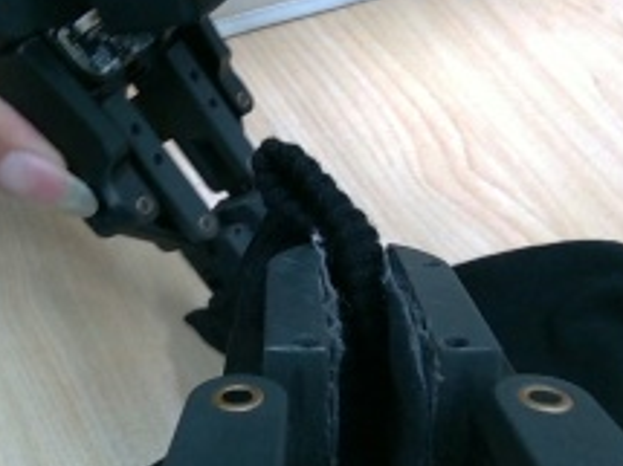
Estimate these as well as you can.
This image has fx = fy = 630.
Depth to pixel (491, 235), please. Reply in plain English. The camera is 0.276 m from pixel (491, 235).
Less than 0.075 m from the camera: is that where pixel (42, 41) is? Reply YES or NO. NO
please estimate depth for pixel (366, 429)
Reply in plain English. Maybe 0.089 m.
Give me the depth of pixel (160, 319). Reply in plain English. Depth: 0.228 m.
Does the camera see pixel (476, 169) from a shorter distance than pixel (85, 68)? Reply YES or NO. NO
